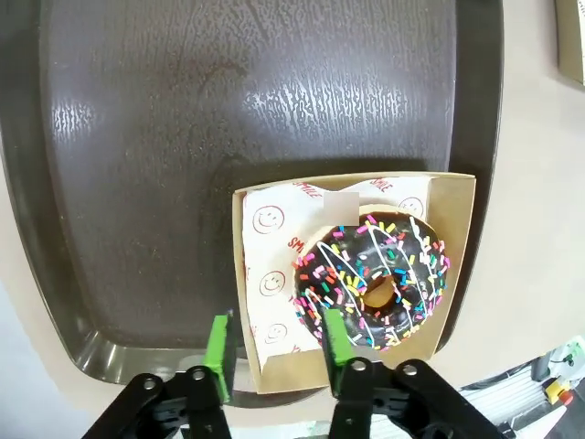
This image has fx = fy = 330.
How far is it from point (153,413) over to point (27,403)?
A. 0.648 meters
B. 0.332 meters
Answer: B
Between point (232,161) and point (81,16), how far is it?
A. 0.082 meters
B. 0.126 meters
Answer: B
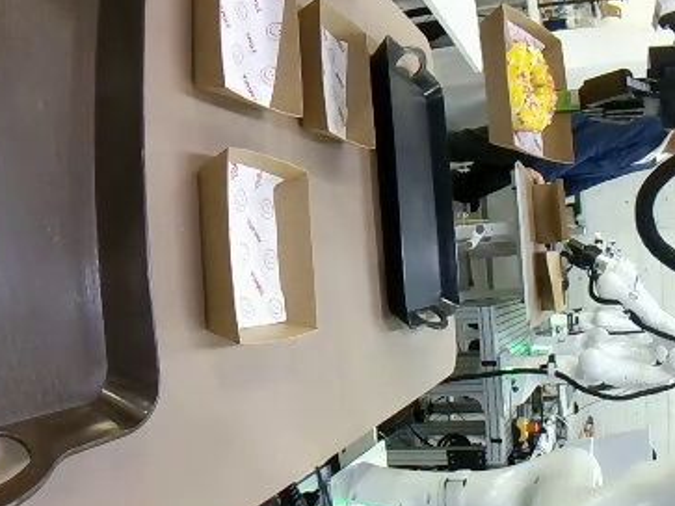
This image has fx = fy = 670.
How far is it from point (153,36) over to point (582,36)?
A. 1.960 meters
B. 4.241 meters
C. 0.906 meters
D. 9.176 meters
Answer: B
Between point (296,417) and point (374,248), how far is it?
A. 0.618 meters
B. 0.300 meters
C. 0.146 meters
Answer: B
